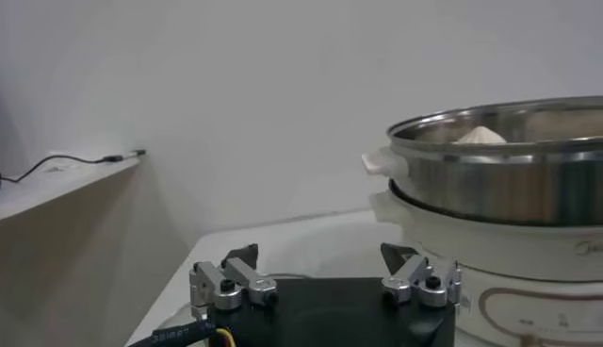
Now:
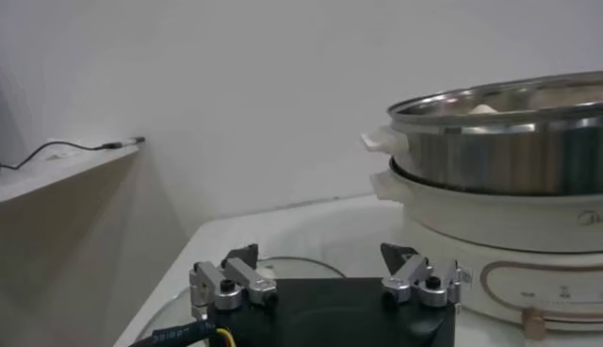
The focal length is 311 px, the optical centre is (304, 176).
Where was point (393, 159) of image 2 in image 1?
[392, 181]
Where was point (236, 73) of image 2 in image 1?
[238, 88]
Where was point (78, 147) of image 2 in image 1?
[79, 160]
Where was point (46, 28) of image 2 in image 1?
[51, 42]
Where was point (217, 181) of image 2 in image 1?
[216, 194]
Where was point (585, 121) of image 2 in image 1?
[581, 154]
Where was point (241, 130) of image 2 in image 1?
[242, 144]
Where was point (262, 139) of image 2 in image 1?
[262, 153]
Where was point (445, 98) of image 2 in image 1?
[444, 118]
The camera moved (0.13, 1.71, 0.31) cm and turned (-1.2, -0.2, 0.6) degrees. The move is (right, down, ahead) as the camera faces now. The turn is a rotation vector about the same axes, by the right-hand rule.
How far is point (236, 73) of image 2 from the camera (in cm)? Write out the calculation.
In image 1: (238, 88)
Lens distortion: small
Without the rotation = (238, 88) rotated by (1.2, 0.2, -0.6) degrees = (238, 82)
Disparity in y = 82 − 73 = 9 px, too small to triangulate
Depth ≈ 65.4 cm
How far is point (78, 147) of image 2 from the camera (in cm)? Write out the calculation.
In image 1: (79, 160)
Lens distortion: small
Without the rotation = (79, 160) rotated by (1.2, 0.2, -0.6) degrees = (80, 156)
Disparity in y = 156 − 147 = 9 px, too small to triangulate
Depth ≈ 66.4 cm
